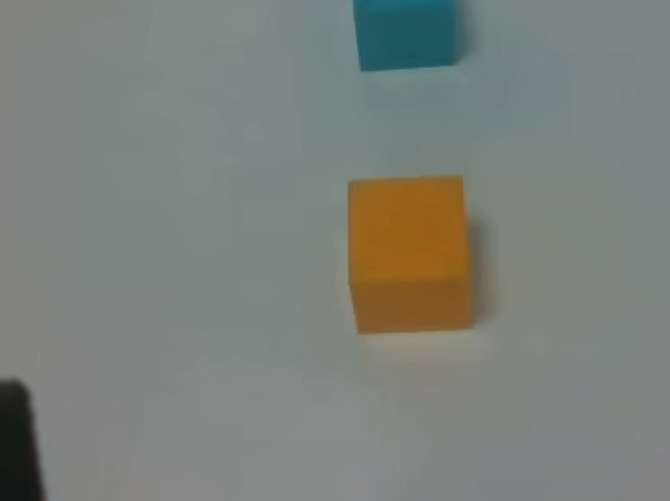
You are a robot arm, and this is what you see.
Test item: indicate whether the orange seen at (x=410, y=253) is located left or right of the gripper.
Right
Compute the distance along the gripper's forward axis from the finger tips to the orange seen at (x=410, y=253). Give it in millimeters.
224 millimeters
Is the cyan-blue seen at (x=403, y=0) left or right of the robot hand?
Right
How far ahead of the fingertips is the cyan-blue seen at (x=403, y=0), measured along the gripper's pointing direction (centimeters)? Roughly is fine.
32 centimeters
